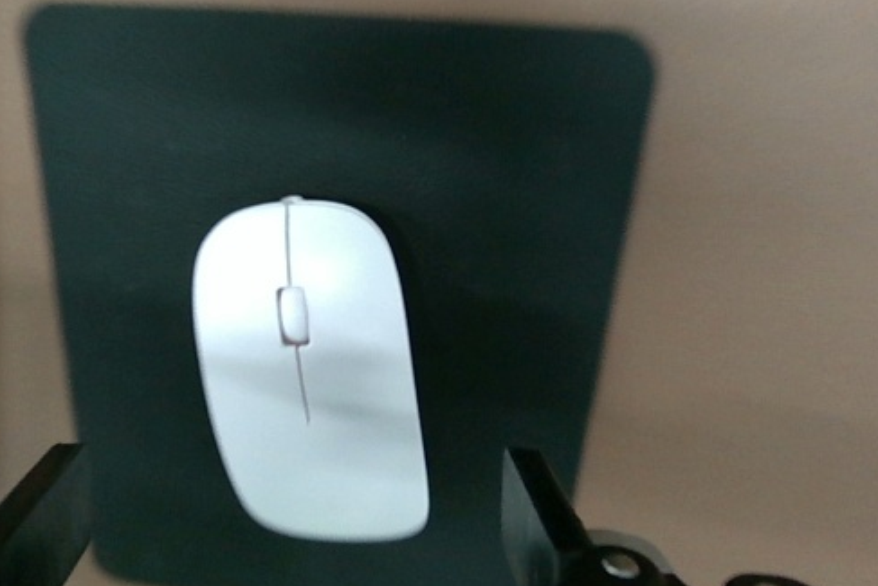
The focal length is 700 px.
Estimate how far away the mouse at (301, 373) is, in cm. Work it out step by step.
Real span ≈ 6.0 cm
Opposite edges: (203, 386), (410, 359)
Apparent span = √((410 - 203)² + (386 - 359)²) = 209 px
Distance from the camera = focal length · real span / apparent span = 700 · 6.0 / 209 = 20.1 cm
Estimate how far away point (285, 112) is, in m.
0.18
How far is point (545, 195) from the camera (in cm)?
18.1
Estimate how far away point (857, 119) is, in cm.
16.3
